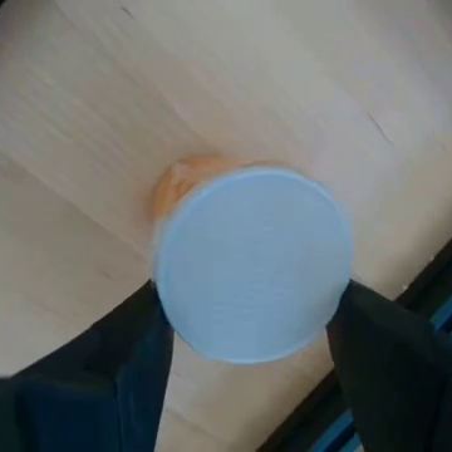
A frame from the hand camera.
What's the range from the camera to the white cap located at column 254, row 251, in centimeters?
About 8.4 centimeters.
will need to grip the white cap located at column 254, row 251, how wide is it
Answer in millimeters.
About 42 millimeters.
